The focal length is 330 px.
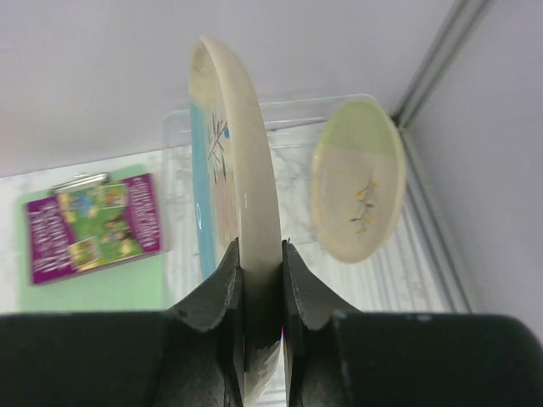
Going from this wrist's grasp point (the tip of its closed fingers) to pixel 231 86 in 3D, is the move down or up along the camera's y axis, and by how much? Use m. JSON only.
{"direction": "up", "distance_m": 0.066}

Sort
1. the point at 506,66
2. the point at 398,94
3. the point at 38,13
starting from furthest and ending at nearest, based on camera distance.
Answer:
1. the point at 398,94
2. the point at 506,66
3. the point at 38,13

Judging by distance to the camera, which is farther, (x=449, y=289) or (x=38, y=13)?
(x=449, y=289)

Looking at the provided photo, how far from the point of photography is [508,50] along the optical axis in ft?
1.221

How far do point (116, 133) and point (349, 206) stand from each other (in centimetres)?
37.5

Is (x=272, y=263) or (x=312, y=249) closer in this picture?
(x=272, y=263)

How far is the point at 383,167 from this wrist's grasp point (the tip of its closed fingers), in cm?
25.8

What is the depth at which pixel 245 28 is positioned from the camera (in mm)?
395

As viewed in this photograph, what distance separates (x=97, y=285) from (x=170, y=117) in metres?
0.279

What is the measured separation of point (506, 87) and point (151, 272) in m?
0.531

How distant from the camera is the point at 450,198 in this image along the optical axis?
535mm

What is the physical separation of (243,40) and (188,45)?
68 mm

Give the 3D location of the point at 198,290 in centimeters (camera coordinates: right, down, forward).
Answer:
(-2.0, 2.4, 9.2)

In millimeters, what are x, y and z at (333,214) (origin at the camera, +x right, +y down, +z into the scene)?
(87, 15, 459)

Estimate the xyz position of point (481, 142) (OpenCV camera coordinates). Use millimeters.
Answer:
(286, -84, 444)

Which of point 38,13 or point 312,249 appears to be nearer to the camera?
point 38,13

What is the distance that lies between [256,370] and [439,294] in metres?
0.463

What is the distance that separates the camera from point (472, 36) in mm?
421

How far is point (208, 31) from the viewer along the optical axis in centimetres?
38.8

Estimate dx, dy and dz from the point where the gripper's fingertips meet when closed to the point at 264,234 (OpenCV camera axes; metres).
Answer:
(0.000, -0.010, -0.035)

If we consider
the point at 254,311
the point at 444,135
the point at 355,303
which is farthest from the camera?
the point at 444,135

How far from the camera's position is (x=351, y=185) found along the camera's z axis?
424mm

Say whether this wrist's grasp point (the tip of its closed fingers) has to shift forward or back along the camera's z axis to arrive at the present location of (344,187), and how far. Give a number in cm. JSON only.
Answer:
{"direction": "forward", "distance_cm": 28.8}

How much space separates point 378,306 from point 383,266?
0.198 ft

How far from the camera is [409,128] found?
61.7cm

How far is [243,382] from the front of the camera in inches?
3.74

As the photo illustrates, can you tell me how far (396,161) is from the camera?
344 mm
